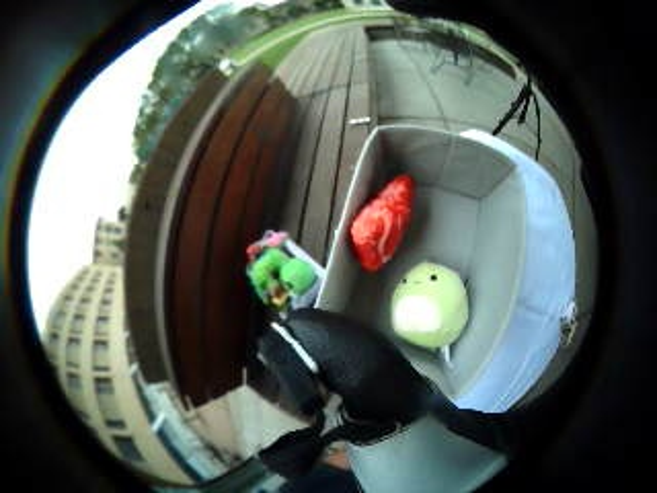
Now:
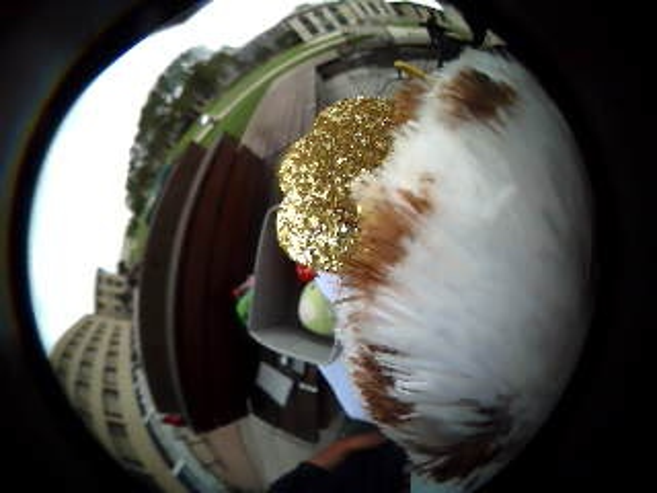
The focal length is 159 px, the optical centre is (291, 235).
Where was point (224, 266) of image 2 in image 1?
[235, 217]
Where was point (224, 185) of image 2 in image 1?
[248, 118]
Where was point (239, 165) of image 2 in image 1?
[269, 97]
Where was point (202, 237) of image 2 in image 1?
[211, 177]
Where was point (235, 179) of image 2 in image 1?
[261, 113]
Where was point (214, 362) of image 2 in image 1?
[212, 329]
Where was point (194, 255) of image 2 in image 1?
[198, 200]
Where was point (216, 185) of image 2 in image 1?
[238, 116]
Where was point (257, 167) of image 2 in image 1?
[289, 104]
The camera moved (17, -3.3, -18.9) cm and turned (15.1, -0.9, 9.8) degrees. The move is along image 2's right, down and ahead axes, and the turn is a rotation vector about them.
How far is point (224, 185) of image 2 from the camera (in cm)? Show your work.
Same point in image 1: (248, 118)
Lens distortion: too large to triangulate
Depth by eye ~ 111.6 cm
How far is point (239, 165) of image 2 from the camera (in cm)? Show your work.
Same point in image 1: (269, 97)
Lens distortion: too large to triangulate
Depth by eye ~ 122.7 cm
